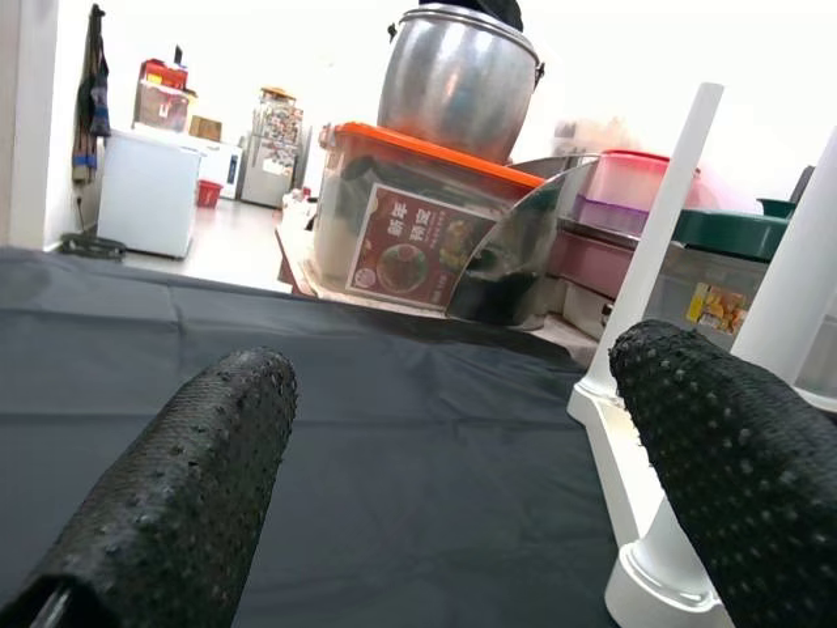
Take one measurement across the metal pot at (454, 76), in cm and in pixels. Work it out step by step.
Physical size ~ 27.4 cm
Edges: (390, 57), (529, 100)
Apparent size = sqrt((529 - 390)**2 + (100 - 57)**2) = 145 px
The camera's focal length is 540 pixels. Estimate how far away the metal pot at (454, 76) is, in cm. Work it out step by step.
Distance from the camera = focal length * physical size / apparent size = 540 * 27.4 / 145 = 102.0 cm
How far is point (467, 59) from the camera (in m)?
0.933
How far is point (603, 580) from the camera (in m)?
0.363
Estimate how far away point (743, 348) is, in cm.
30.5
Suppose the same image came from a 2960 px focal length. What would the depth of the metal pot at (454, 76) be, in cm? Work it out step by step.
Distance from the camera = focal length * physical size / apparent size = 2960 * 27.4 / 145 = 559.3 cm
